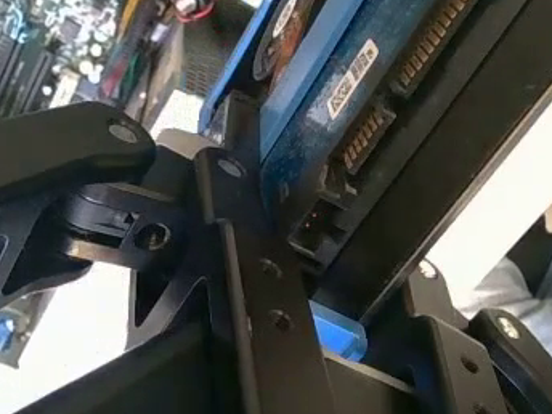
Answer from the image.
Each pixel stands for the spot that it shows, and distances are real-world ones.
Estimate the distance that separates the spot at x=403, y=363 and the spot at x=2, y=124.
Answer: 7.2 cm
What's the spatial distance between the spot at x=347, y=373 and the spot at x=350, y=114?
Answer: 4.2 cm
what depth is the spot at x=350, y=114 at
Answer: 10.8 cm
